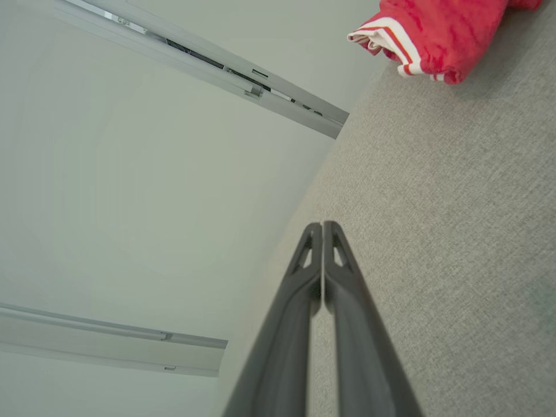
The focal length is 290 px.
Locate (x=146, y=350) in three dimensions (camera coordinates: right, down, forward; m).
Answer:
(-0.493, 0.537, 1.133)

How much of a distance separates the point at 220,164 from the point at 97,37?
358mm

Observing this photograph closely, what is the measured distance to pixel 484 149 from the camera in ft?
0.513

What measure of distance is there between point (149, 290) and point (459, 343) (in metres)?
1.067

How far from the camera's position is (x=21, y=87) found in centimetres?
66.0

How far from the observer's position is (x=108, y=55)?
626 mm

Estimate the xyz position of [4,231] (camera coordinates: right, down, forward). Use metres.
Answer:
(-0.778, 0.065, 0.875)

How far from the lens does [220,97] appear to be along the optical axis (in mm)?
673

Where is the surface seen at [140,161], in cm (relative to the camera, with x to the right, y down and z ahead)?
(-34.6, -12.0, 76.4)

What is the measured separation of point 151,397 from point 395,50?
1314mm

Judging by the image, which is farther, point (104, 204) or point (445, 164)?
point (104, 204)

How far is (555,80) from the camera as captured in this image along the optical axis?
0.127m

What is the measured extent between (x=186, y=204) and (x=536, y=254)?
814mm

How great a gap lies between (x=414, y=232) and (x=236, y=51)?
0.587 m

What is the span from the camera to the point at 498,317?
0.125 metres

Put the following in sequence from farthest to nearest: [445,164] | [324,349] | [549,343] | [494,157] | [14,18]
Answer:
1. [14,18]
2. [324,349]
3. [445,164]
4. [494,157]
5. [549,343]

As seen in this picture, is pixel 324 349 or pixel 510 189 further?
pixel 324 349

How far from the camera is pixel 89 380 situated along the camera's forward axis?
1033mm

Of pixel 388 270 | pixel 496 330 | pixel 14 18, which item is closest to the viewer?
pixel 496 330

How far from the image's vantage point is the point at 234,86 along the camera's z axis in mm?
660

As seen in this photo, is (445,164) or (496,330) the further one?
(445,164)

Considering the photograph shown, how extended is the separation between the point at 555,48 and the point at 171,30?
2.155 feet

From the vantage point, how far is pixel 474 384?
0.127 metres
